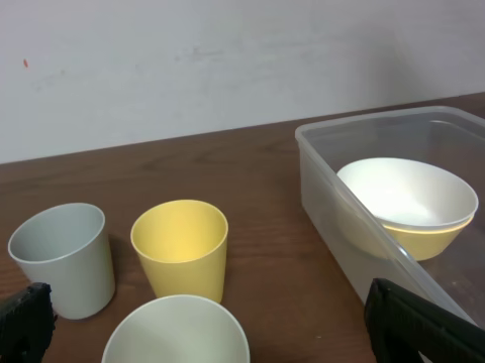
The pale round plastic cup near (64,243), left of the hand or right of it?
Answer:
left
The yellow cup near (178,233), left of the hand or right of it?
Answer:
left
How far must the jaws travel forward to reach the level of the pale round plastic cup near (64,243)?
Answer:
about 180 millimeters
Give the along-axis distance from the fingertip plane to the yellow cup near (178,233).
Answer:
about 178 millimeters
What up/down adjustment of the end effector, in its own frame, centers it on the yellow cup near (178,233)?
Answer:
down by 102 millimeters
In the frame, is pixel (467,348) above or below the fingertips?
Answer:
below
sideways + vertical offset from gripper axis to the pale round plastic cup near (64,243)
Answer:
left by 130 millimeters; down by 115 millimeters
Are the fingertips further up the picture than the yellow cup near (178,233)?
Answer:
no
